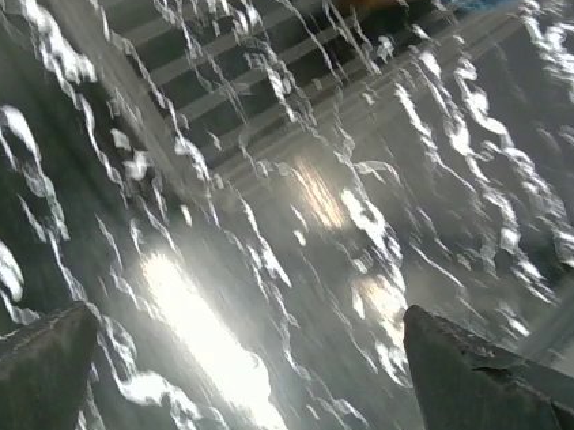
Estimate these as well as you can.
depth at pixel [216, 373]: 0.37 metres.
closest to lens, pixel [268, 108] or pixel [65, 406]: Pixel [65, 406].
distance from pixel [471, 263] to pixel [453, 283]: 0.03 metres.
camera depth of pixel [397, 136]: 0.47 metres.
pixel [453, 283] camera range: 0.47 metres.
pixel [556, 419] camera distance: 0.08 metres.
